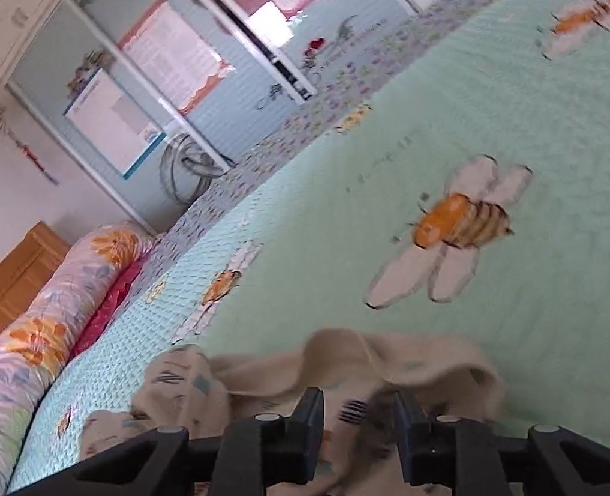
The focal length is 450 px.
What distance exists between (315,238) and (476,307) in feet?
0.863

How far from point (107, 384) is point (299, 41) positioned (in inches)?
78.36

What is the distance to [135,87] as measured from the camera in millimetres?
2364

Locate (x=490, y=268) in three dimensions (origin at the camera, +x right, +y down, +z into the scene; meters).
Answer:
(0.099, 0.010, 0.225)

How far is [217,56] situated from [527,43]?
2.135 metres

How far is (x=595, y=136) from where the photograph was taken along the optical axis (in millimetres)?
232

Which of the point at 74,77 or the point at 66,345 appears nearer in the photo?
the point at 66,345

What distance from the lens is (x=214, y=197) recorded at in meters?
1.427

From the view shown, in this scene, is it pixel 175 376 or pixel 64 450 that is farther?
pixel 64 450

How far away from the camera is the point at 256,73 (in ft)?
7.597

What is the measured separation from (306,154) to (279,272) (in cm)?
41.4

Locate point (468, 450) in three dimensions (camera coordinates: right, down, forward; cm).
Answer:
(3.1, 3.9, 7.6)

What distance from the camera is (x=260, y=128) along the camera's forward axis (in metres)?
2.469

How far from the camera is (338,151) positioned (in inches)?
26.40

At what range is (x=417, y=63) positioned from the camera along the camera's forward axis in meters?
0.753

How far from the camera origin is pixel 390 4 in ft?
6.737

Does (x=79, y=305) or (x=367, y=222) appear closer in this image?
(x=367, y=222)
